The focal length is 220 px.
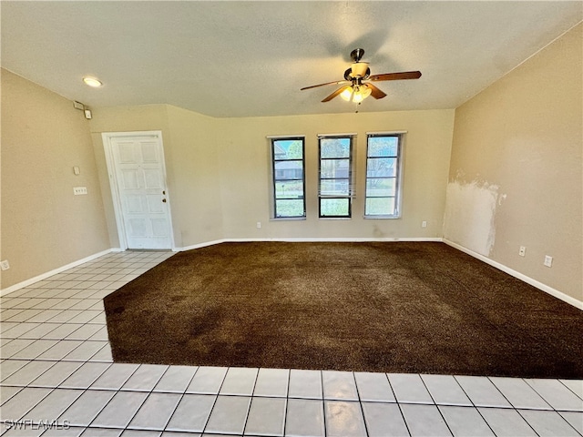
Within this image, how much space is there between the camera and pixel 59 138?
3.23 meters

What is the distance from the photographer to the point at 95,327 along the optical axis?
6.36 feet

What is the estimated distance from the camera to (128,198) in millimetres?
3945

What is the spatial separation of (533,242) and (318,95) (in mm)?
3313

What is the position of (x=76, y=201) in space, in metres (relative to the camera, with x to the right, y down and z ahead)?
(-3.33, -0.26, 3.48)

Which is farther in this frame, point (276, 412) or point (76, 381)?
point (76, 381)

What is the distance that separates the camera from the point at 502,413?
118 cm

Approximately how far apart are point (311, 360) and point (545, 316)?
215 centimetres

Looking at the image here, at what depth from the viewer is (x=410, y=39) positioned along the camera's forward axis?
232 centimetres

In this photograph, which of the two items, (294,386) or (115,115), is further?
(115,115)

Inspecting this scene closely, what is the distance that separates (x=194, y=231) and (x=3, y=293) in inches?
89.8

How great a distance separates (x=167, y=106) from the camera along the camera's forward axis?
3.58 meters

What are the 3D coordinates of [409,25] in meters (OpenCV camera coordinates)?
(1.12, -1.84, 2.13)

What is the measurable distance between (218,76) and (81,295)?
10.1ft

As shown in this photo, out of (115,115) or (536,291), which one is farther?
(115,115)

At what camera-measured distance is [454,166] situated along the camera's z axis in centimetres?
397

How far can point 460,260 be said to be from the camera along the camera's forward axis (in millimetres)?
3336

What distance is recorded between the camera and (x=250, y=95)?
3.42 m

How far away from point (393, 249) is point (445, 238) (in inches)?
46.6

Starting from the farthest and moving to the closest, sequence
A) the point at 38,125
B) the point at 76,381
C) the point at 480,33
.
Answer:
the point at 38,125 → the point at 480,33 → the point at 76,381

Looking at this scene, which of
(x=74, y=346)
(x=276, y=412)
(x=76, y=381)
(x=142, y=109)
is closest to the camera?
(x=276, y=412)

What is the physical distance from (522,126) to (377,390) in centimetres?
333

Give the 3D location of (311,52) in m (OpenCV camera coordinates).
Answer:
(0.23, -1.86, 2.50)
